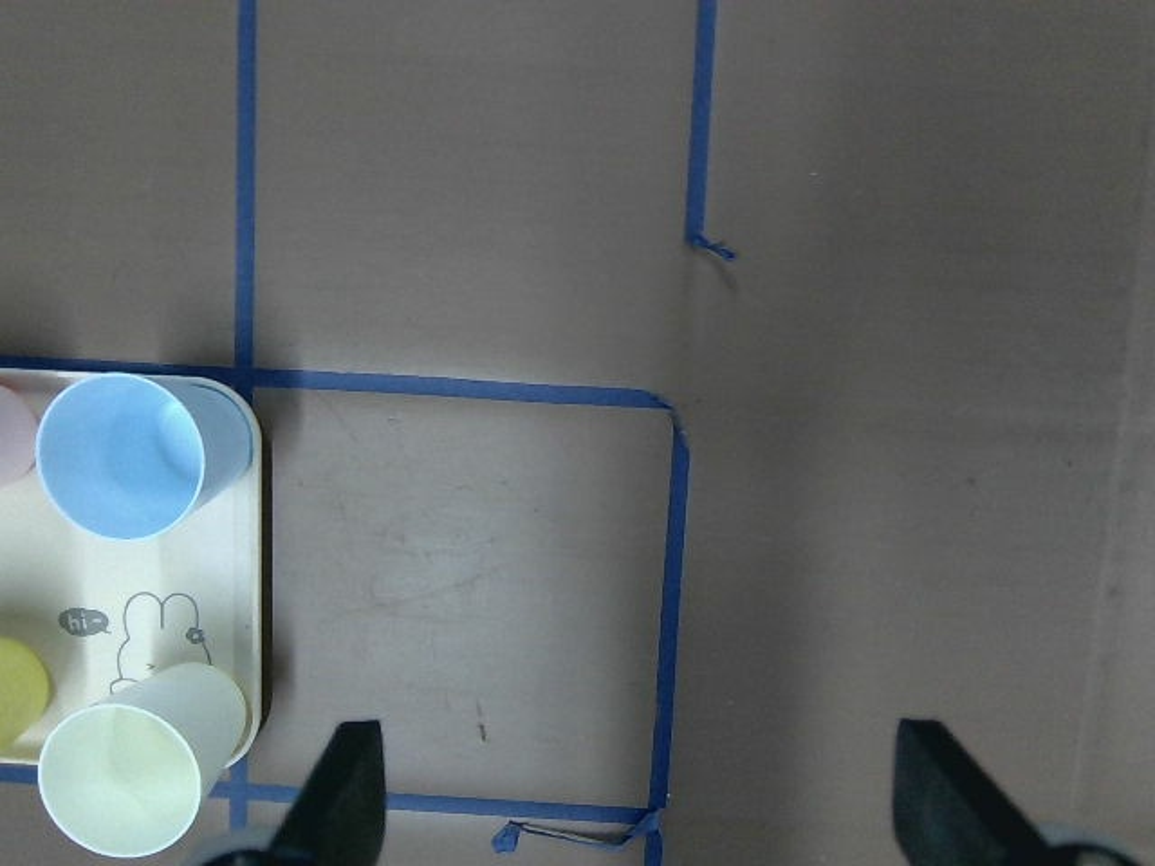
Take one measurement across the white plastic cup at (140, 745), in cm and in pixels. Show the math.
True size: about 7.8 cm
Edge pixels: (117, 695), (183, 835)
Size in pixels = sqrt((183 - 117)^2 + (835 - 695)^2) = 155 px
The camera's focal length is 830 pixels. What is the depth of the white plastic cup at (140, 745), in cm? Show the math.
Distance = focal length * true size / size in pixels = 830 * 7.8 / 155 = 41.8 cm
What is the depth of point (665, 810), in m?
0.474
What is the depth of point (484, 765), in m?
0.471
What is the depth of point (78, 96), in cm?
42.9
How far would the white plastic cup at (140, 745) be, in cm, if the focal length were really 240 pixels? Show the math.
Distance = focal length * true size / size in pixels = 240 * 7.8 / 155 = 12.1 cm
